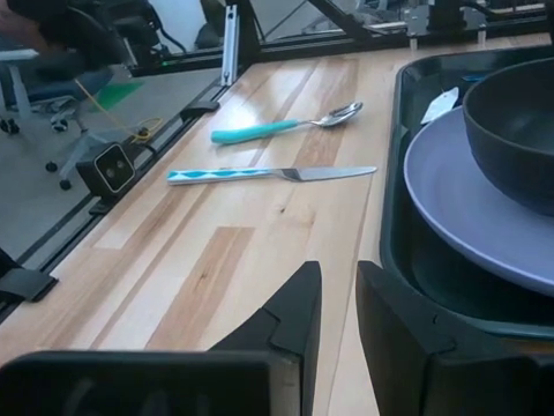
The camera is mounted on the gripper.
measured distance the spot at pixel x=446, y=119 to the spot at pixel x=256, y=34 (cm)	51.8
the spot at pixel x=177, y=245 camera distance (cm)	34.7
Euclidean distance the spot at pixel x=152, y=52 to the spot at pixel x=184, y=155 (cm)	45.7
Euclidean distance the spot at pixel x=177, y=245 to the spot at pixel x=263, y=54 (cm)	53.4
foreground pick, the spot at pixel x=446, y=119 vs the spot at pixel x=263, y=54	spot at pixel x=446, y=119
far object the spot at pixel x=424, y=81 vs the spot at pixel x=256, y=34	spot at pixel x=256, y=34
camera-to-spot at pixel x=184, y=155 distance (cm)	49.3
